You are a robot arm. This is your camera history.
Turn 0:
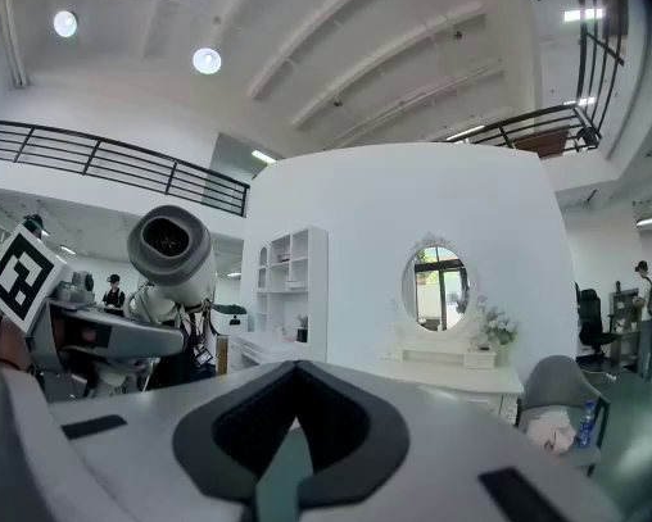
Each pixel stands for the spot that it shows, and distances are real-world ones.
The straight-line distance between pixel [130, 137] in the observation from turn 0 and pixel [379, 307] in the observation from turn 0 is 16.9 feet.
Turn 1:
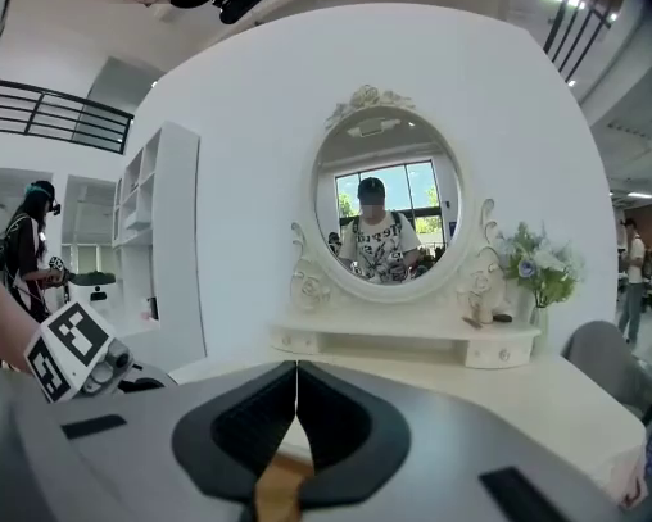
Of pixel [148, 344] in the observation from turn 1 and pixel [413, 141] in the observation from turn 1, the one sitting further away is pixel [148, 344] in the observation from turn 1.
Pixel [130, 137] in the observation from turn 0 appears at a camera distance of 7.5 feet.
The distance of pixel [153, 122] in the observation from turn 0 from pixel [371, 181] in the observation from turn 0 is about 15.6 feet.
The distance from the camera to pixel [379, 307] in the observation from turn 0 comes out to 4.9 feet.
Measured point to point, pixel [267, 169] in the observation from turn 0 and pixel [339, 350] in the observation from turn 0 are 11.0 feet apart.
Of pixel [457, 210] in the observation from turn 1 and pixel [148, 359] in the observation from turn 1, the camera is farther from pixel [148, 359] in the observation from turn 1.
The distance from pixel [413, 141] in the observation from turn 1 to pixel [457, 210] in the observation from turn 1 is 0.8 feet.
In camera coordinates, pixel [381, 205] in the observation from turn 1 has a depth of 2.0 feet.
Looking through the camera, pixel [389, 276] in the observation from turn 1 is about 1.9 feet away.
